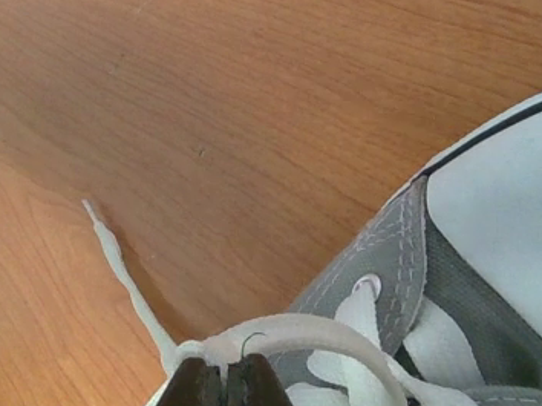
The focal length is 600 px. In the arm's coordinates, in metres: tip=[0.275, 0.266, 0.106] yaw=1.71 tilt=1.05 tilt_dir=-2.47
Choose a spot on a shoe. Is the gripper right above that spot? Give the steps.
Shoe: pixel (516, 400)
Spot straight below the gripper: (355, 395)
Gap right in the image: about 0.028 m
Gap up in the image: about -0.001 m
Image right, in the arm's axes = (cos(yaw), sin(yaw)) = (cos(1.71), sin(1.71)) = (-0.139, 0.990)
Image up, in the arm's axes = (-sin(yaw), cos(yaw)) = (-0.990, -0.139)
Move = gap right * image right + gap up * image up = 0.028 * (-0.139, 0.990) + (-0.001) * (-0.990, -0.139) = (-0.003, 0.028) m
Target = tip + move = (0.275, 0.266) + (-0.003, 0.028) = (0.272, 0.294) m
Distance to move = sqrt((-0.003)^2 + 0.028^2) = 0.028 m
Lined up (within 0.02 m)? 0.028 >= 0.02, so no
